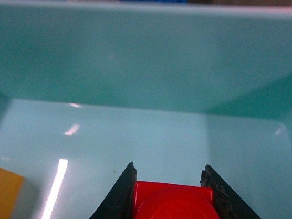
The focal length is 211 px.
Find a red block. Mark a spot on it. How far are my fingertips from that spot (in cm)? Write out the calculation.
Where the fingertips would meet: at (167, 170), depth ≈ 10.1 cm
Red block: at (177, 218), depth ≈ 6.6 cm
Ahead = object depth - fingertip depth = 6.6 - 10.1 = -3.5 cm
Right of the fingertips ≈ 0.0 cm
Down from the fingertips ≈ 0.7 cm
Total distance = √(ahead² + right² + down²) = √((-3.5)² + 0.0² + 0.7²) = 3.6 cm
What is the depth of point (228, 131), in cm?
18.1
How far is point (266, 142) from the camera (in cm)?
17.6
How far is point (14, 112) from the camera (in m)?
0.196
